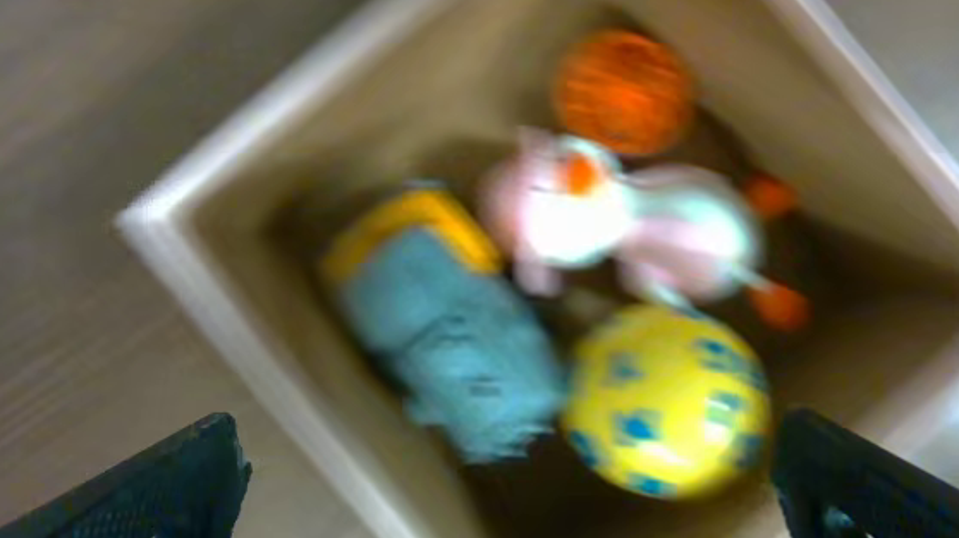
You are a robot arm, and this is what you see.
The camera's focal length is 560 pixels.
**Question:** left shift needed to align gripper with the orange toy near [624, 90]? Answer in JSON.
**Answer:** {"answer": false}

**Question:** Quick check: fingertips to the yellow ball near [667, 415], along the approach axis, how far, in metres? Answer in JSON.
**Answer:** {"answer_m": 0.061}

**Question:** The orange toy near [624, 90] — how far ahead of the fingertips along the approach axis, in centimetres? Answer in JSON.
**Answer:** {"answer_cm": 15.7}

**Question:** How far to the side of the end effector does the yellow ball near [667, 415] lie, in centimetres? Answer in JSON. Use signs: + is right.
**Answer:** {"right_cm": 4.8}

